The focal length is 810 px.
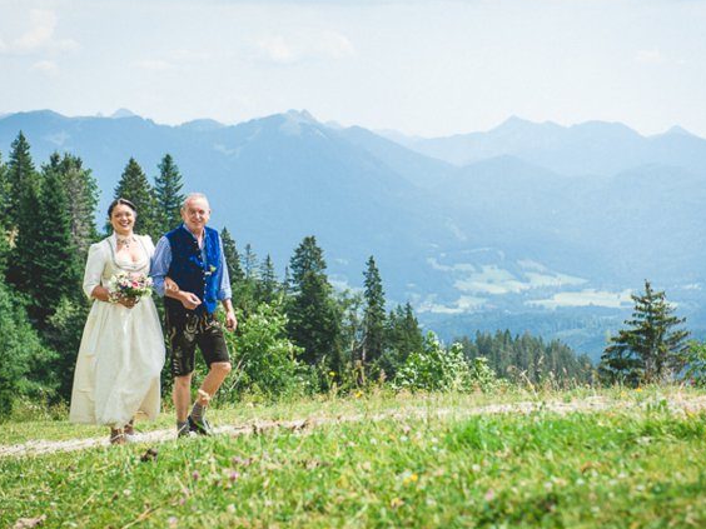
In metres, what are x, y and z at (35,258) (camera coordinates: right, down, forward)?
(-26.99, -0.53, 69.94)

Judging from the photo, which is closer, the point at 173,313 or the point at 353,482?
the point at 353,482

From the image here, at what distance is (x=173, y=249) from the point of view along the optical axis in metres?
10.0

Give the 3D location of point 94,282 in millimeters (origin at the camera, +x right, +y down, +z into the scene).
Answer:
(-3351, 228, 10641)

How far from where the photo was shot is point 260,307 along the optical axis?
3452 cm

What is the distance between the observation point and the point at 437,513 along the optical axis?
5.31 m

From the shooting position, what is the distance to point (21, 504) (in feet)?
25.6

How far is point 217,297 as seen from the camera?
1017 cm

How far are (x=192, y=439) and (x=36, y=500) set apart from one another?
168cm

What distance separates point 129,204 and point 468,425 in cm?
591

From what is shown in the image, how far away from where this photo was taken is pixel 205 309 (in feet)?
32.8

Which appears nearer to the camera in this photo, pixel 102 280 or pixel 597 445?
pixel 597 445

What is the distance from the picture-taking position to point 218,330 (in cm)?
1019

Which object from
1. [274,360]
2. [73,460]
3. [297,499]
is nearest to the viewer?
[297,499]

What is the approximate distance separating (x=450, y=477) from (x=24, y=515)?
410 cm

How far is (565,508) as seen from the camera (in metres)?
4.89

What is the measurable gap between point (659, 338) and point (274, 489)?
66861 millimetres

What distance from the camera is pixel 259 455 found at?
285 inches

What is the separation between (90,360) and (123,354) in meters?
0.50

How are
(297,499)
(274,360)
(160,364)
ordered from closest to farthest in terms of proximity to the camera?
(297,499) < (160,364) < (274,360)

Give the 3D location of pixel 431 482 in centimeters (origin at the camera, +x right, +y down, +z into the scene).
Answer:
(57, 157, 587)

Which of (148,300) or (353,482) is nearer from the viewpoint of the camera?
(353,482)

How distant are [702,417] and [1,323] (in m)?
58.3
